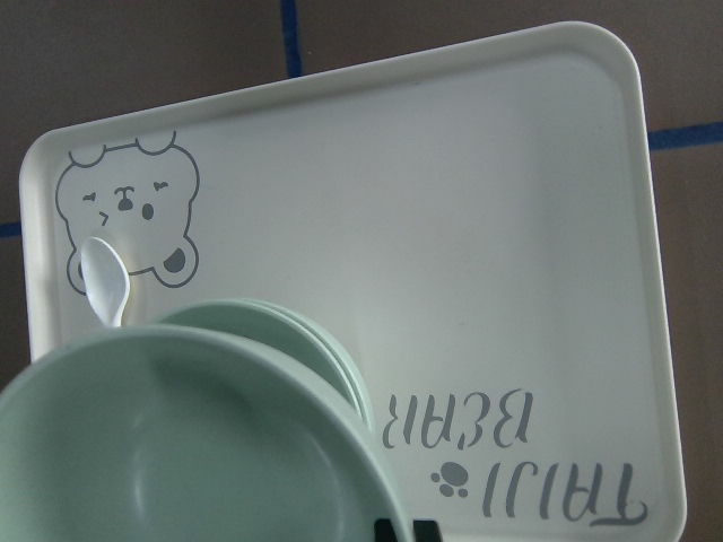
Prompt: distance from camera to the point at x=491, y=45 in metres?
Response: 0.273 m.

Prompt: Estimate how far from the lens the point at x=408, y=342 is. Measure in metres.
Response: 0.287 m.

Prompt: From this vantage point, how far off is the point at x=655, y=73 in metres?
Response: 0.256 m.

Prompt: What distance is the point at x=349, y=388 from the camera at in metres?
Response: 0.280 m.

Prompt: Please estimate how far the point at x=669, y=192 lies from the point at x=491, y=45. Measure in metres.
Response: 0.116 m.

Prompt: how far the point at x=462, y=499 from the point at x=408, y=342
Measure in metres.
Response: 0.088 m.

